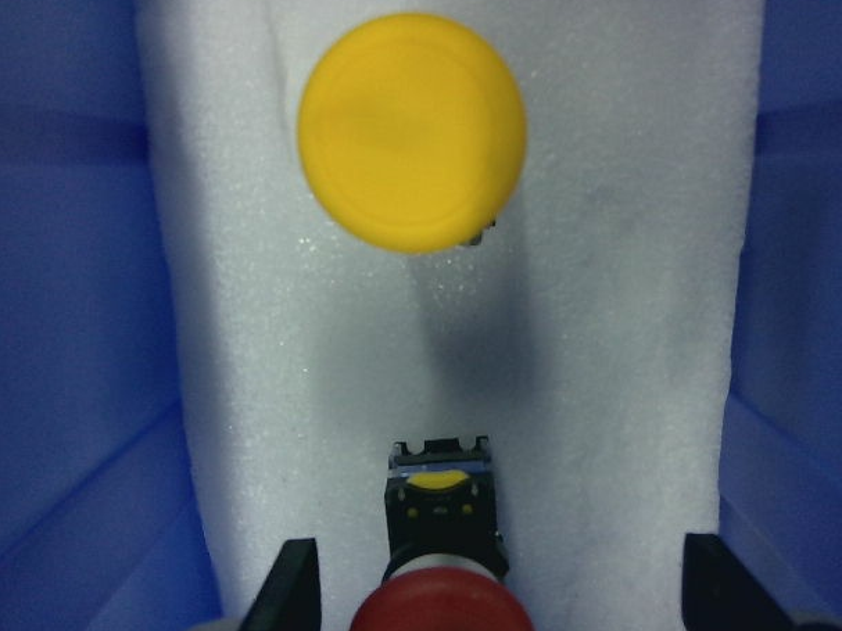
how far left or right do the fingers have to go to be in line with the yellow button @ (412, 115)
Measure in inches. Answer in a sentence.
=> I need to move sideways to line up with the yellow button @ (412, 115), and the move is 0.7 in left.
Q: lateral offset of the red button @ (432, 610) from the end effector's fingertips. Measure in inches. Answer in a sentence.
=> The arm's lateral step to align the jaws with the red button @ (432, 610) is 0.6 in left.
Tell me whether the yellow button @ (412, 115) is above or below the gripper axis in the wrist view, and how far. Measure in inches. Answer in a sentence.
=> The vertical component of the yellow button @ (412, 115)'s offset from the gripper axis, in the wrist image, is 3.8 in up.
